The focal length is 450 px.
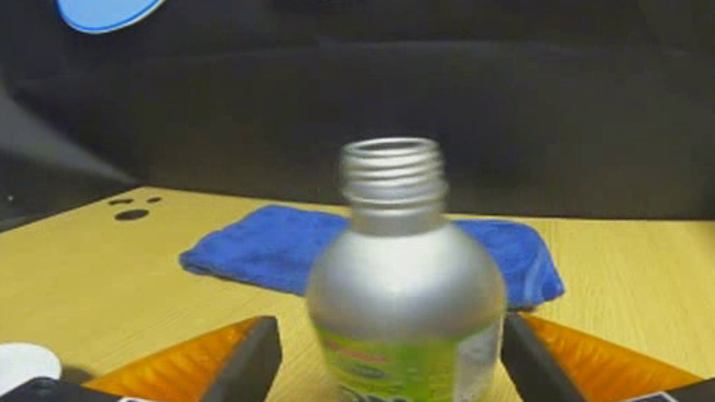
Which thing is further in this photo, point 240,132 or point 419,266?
point 240,132

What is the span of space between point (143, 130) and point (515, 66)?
0.508 metres

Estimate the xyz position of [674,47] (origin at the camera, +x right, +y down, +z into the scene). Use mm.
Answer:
(285, -158, 308)

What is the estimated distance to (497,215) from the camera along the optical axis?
0.490m

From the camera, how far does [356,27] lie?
407 millimetres

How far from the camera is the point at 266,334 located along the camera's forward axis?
0.449 ft

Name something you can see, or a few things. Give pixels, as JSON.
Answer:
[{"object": "white teacup", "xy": [7, 371]}, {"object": "water bottle", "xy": [405, 305]}]

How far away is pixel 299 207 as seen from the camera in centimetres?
57.3

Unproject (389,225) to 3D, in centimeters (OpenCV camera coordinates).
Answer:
(1.0, 0.9, 14.0)

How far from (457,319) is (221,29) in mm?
453

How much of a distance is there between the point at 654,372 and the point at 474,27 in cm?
36.4

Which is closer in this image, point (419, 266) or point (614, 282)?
point (419, 266)

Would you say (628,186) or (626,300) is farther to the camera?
(628,186)

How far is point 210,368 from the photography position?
0.110m

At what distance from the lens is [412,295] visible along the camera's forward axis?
0.436ft

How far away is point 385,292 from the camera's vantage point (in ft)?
0.441

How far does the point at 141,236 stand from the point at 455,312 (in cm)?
49.2

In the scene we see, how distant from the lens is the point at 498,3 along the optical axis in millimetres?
348
